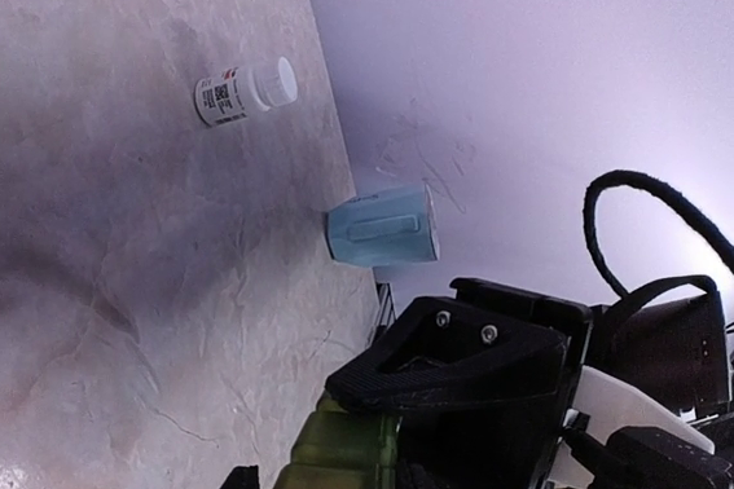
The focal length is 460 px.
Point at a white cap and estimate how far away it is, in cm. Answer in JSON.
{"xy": [275, 76], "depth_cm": 25.1}
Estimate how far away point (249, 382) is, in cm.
28.9
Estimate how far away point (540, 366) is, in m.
0.134
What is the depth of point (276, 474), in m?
0.304
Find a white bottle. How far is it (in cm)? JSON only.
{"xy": [244, 92], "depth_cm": 25.7}
